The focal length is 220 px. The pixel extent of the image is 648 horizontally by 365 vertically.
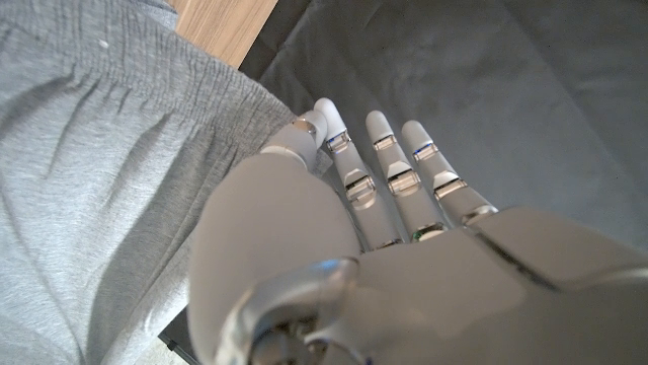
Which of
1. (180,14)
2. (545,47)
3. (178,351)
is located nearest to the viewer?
(180,14)

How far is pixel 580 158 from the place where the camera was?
0.367 m

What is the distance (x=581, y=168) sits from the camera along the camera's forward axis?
0.371 metres

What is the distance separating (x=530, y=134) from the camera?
372 millimetres

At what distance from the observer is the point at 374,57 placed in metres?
0.387

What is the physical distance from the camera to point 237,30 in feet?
1.225

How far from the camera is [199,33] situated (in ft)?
1.045

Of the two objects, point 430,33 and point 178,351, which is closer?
point 430,33

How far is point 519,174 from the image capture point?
392 mm

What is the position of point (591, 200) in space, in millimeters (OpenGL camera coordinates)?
(453, -11, -380)

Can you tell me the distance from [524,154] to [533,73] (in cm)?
11.7

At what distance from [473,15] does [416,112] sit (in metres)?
0.144

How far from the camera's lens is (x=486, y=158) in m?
0.396

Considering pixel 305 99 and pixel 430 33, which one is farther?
pixel 305 99

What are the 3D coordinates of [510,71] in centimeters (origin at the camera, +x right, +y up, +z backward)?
(29.3, 17.6, -35.3)

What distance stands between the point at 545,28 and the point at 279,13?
419mm

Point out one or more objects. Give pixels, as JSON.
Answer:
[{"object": "elastic waistband", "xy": [152, 91]}]

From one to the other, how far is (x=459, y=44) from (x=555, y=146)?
0.222m
